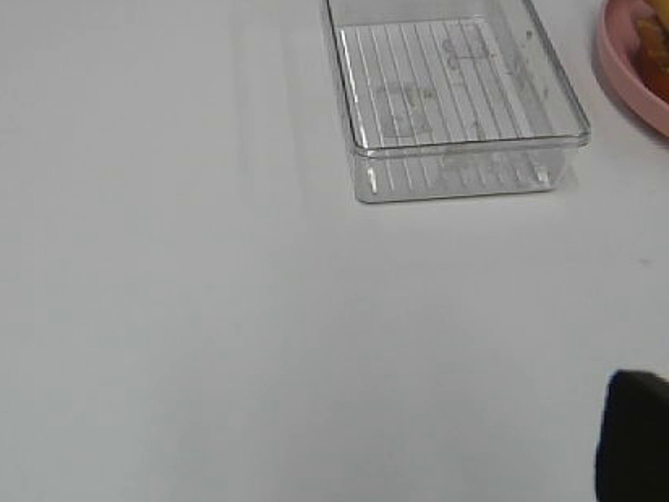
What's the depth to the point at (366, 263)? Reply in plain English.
In camera coordinates, the point at (366, 263) has a depth of 44.5 cm.
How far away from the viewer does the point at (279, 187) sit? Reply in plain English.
The camera is separated from the point at (279, 187) by 47.9 cm.
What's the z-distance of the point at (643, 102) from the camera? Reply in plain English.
From where the picture was taken, the point at (643, 102) is about 51.3 cm away.
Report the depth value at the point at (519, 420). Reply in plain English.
The range from the camera to the point at (519, 420) is 38.9 cm.
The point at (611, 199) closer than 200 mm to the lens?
No.
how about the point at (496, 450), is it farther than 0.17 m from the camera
Yes.
